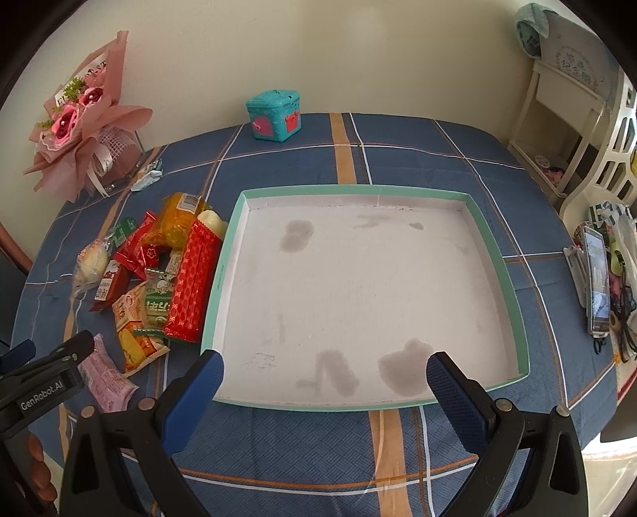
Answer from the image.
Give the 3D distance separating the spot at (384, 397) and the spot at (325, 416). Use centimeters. 5.2 cm
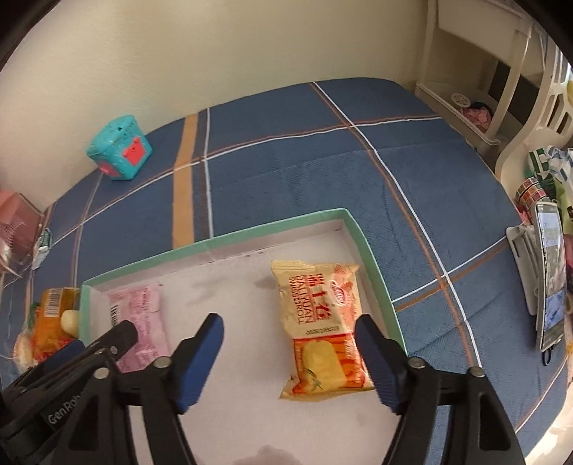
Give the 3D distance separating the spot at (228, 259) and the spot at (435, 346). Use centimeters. 20.0 cm
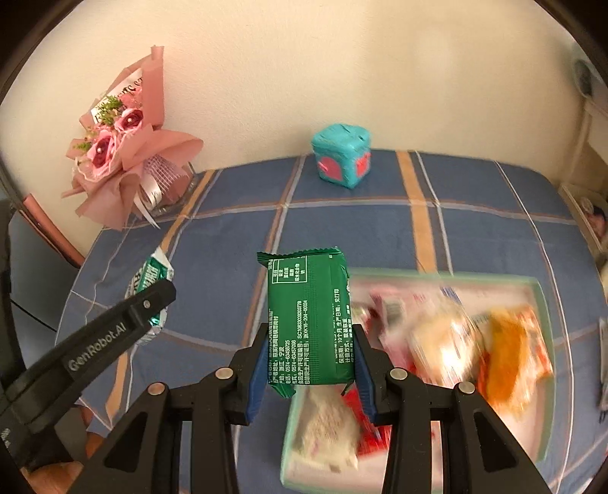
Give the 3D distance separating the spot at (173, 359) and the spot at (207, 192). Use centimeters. 34.6 cm
